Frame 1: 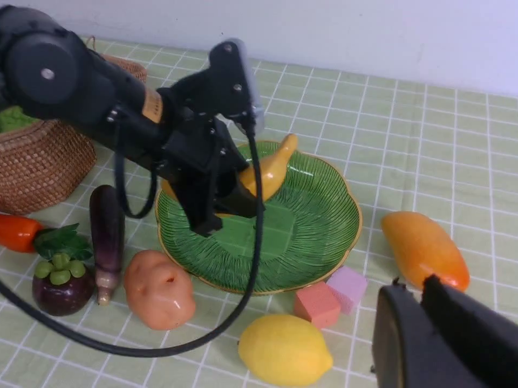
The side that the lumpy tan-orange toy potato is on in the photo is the left.
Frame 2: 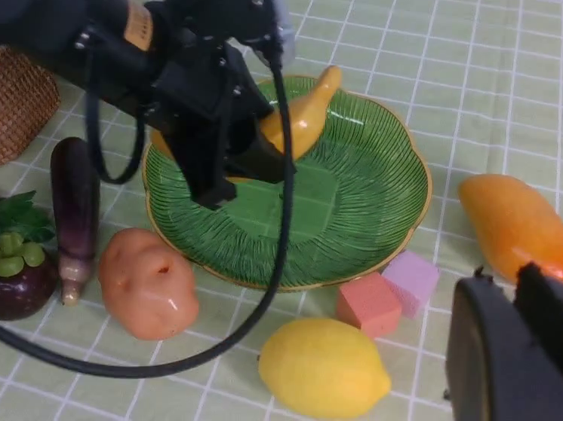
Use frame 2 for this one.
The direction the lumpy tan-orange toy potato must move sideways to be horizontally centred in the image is right.
